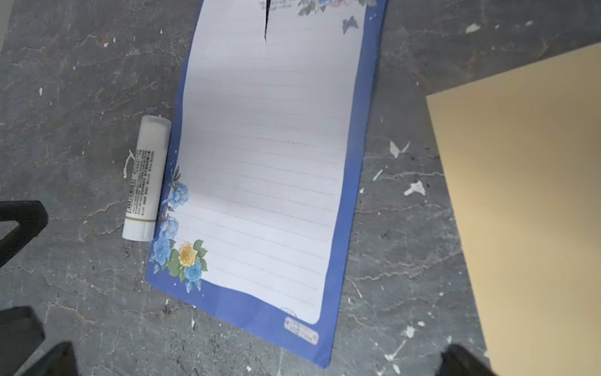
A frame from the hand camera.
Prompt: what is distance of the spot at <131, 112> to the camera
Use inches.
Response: Approximately 13.4 in.

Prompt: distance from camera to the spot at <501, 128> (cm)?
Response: That's 20.4 cm.

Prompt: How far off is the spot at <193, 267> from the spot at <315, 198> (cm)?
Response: About 11.2 cm, straight-line.

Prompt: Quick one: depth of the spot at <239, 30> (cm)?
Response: I'd estimate 28.3 cm.

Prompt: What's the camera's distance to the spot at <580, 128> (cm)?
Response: I'd estimate 19.1 cm.

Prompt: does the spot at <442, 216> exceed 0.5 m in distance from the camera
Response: No.

